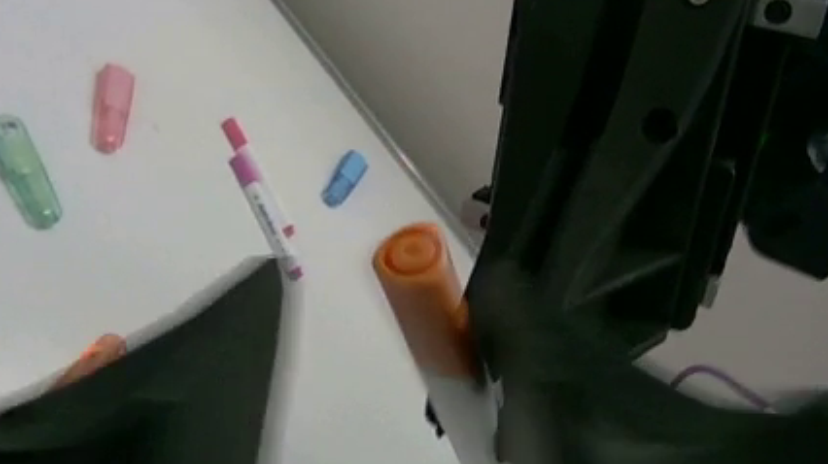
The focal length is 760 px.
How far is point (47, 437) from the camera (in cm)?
6.4
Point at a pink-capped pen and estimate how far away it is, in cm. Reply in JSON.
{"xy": [115, 82], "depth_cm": 61.5}
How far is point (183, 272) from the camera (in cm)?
57.0
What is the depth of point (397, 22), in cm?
91.7
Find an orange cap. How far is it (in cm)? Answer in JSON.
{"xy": [413, 263], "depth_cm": 11.6}
